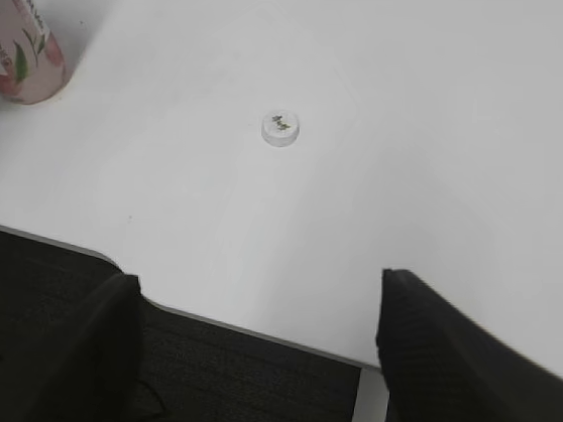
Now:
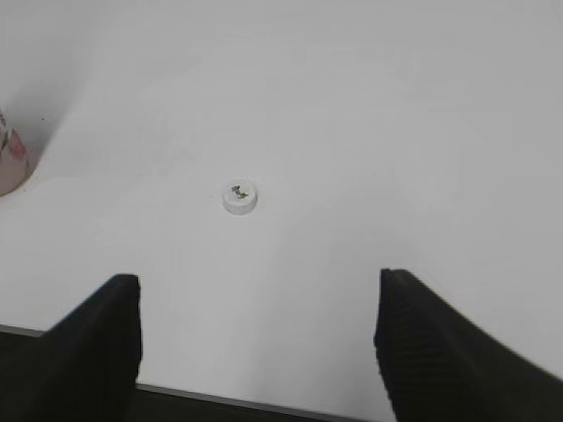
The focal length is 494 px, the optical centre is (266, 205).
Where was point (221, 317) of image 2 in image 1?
[249, 251]
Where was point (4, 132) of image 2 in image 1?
[41, 35]
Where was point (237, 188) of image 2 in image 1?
[278, 119]
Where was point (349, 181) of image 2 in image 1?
[398, 122]
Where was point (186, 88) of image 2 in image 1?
[233, 0]
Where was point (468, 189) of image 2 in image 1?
[528, 143]
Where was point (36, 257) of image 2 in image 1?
[69, 169]
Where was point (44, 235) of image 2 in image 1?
[78, 147]
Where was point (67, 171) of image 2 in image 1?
[103, 82]
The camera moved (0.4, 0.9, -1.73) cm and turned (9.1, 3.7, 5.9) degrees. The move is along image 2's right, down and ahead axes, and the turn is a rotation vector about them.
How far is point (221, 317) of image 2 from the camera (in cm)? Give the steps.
Match in image 1: (249, 251)
Lens distortion: small
With the camera's turn undone = (249, 251) rotated by (-9.1, -3.7, -5.9) degrees = (225, 336)
Shift in y = 336 - 317 = 19 px
Pixels from centre = 336 - 205 = 131 px
Depth = (focal length * move down - pixels from centre * move ahead) / shift = (494 * 0.9 - 131 * (-1.73)) / 19 = (444.6 - (-226.63)) / 19 = 671.23 / 19 = 35.3 cm
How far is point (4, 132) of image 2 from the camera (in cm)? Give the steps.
Match in image 1: (41, 35)
Lens distortion: small
With the camera's turn undone = (41, 35) rotated by (-9.1, -3.7, -5.9) degrees = (-2, 140)
Shift in y = 140 - 132 = 8 px, too small to triangulate
Depth by eye ~ 38.9 cm
